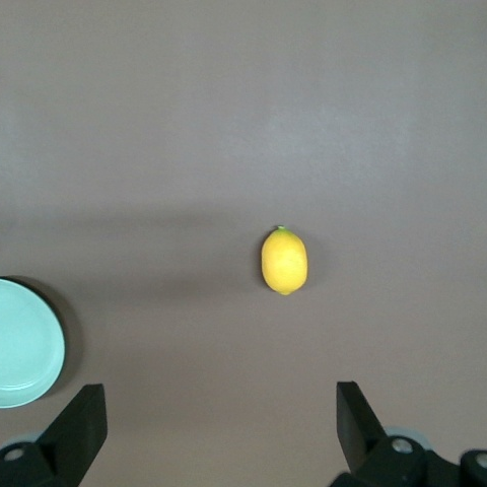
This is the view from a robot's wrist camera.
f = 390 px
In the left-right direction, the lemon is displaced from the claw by 2.4 inches right.
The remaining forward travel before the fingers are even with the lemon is 13.7 inches.
